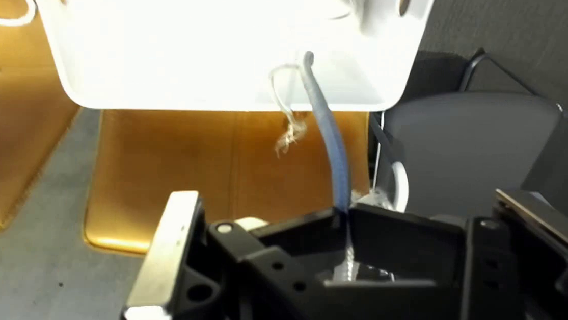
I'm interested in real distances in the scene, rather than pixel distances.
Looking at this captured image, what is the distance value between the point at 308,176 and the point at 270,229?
39.9cm

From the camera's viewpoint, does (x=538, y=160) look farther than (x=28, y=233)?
Yes

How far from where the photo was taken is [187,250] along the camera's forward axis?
0.103 m

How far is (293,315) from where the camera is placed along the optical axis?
0.249 feet

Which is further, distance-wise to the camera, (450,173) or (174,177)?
(450,173)

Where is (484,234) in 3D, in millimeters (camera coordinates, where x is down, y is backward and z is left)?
(21, -106, -56)

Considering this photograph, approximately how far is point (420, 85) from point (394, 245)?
145.0cm

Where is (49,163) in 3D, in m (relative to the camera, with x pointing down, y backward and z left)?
(0.006, -0.617, 0.396)

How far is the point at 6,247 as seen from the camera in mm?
513

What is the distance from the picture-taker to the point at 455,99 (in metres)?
1.000

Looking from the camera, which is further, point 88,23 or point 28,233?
point 28,233

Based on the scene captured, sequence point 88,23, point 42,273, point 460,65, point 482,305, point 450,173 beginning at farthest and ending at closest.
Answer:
1. point 460,65
2. point 450,173
3. point 42,273
4. point 88,23
5. point 482,305

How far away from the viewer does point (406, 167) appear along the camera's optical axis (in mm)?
1074

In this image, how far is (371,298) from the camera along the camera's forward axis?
0.288 ft

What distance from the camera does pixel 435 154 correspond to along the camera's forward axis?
1.065 meters

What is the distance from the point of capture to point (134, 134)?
50.8 centimetres

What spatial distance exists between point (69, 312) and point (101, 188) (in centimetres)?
16.4

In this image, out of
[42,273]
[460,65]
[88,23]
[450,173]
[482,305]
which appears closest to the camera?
[482,305]

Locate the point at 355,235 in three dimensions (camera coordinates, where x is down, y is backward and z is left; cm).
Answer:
(2.8, -14.0, -2.7)

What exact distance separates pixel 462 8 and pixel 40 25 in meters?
1.275

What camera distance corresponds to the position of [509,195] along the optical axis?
0.405 ft

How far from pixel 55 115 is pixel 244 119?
258 mm

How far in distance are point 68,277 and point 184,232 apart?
1.588 feet
